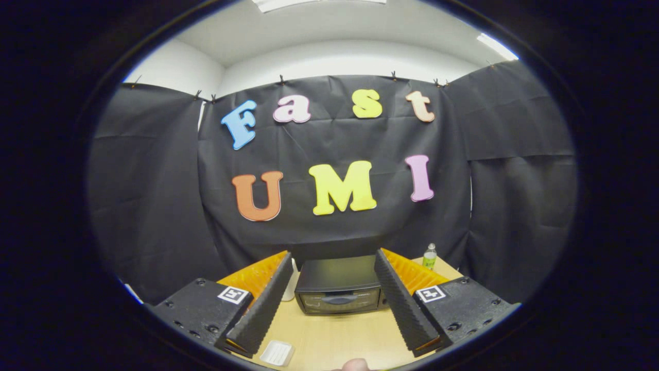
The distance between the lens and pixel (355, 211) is 0.893 meters.
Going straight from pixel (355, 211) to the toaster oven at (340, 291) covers 0.540 meters.
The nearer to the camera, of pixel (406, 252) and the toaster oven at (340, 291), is the toaster oven at (340, 291).
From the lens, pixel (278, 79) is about 0.936 meters away.
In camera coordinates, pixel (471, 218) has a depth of 0.867 meters.
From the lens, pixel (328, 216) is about 0.883 meters away.
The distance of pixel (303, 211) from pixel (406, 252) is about 0.689 meters.
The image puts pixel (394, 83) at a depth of 0.969 meters.
